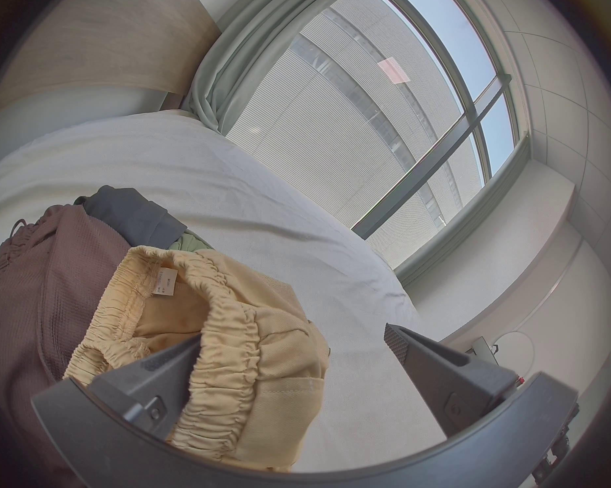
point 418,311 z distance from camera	171 centimetres
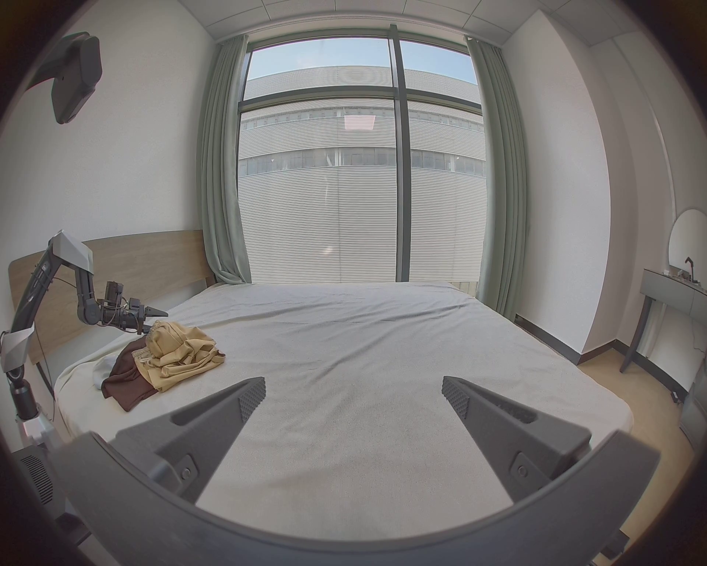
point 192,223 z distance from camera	121 centimetres
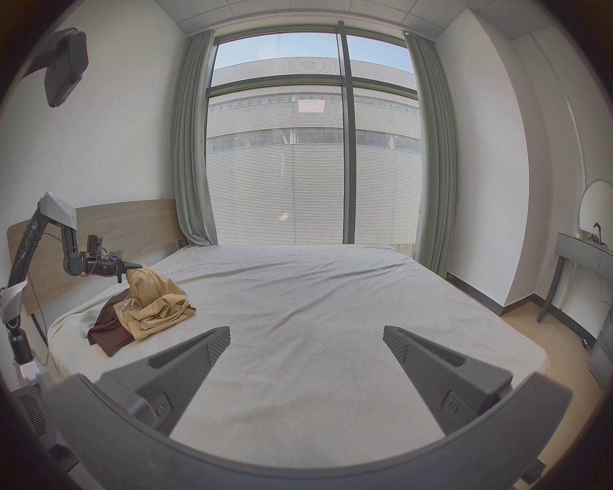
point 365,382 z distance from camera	30 centimetres
